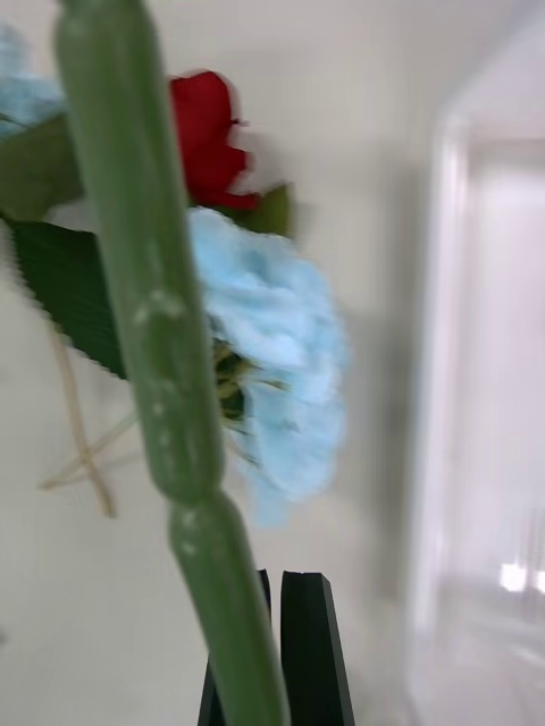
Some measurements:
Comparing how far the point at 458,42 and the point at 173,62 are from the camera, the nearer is the point at 458,42.
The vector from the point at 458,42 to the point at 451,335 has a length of 16.5 centimetres.
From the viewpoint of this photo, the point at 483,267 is 25.7 centimetres away.
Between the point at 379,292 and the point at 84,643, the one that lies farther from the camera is the point at 84,643.
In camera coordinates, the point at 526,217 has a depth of 24.8 centimetres.
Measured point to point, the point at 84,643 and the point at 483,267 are 42.1 centimetres apart.
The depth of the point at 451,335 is 26.7 centimetres.
